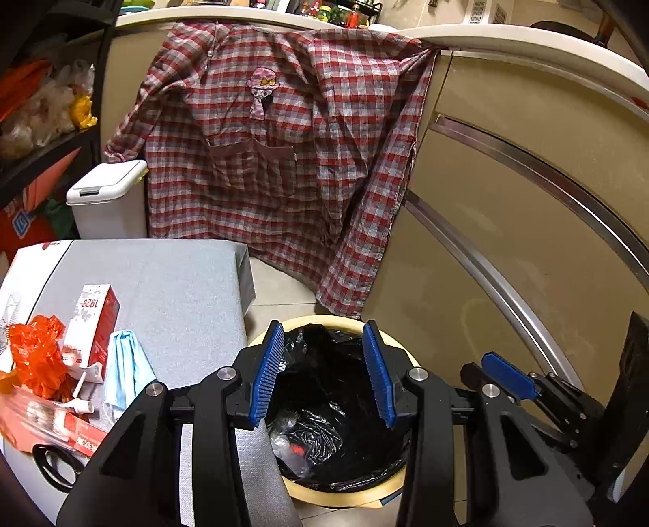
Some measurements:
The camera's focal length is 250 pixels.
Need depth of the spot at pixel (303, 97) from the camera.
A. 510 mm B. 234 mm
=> A
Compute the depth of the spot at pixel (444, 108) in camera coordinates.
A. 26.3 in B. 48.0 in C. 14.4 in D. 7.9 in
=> C
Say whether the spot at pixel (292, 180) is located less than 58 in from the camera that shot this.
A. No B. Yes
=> B
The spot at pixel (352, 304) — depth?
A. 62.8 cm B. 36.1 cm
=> A
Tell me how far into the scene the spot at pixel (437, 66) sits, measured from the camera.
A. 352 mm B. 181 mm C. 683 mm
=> A
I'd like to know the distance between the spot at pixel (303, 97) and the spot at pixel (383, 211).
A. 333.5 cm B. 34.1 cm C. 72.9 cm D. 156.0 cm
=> B
